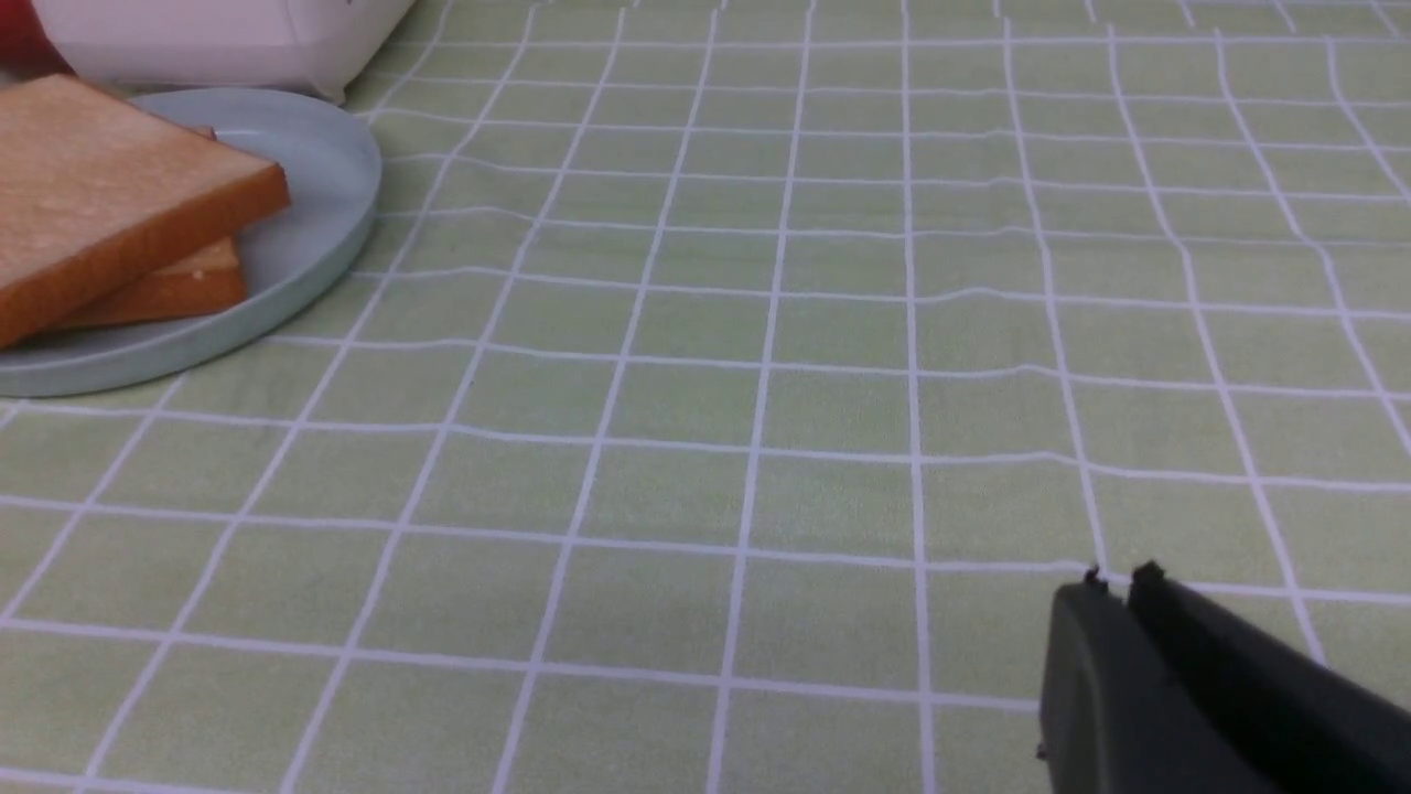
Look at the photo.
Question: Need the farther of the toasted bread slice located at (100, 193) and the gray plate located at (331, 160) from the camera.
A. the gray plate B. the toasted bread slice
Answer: A.

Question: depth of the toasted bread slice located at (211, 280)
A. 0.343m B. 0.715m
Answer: A.

